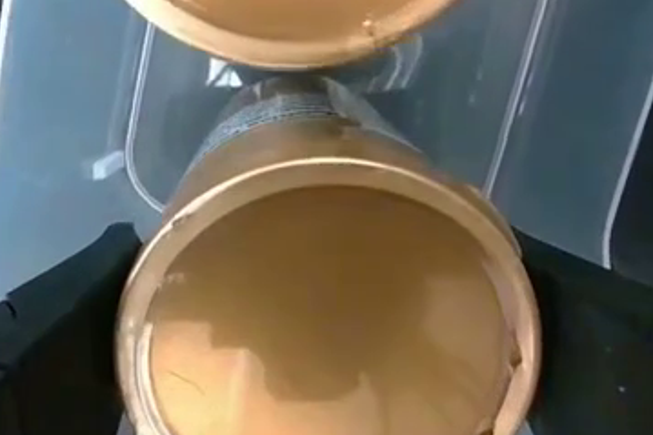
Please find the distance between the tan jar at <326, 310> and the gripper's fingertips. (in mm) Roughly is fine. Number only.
33

